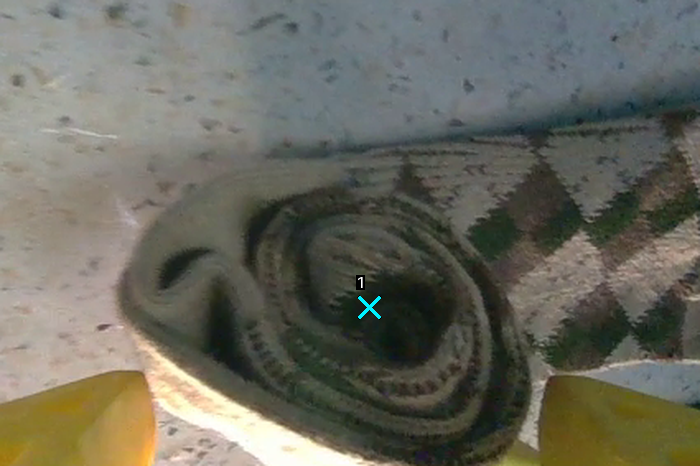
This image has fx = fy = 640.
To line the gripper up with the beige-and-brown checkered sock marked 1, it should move 0.4 centimetres right and 1.2 centimetres up.
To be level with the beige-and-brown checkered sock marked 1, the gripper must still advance 0.9 centimetres.
